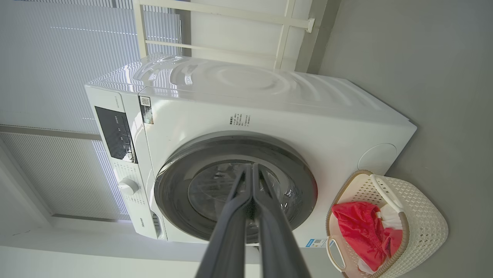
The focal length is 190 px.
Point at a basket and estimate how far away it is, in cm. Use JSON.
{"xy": [401, 195], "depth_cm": 37.9}
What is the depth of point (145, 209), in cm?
62.8
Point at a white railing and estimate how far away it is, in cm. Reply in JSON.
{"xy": [285, 20], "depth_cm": 99.7}
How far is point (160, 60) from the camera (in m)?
0.636
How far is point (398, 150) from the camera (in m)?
0.473
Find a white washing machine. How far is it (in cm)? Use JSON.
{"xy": [197, 116], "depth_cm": 43.0}
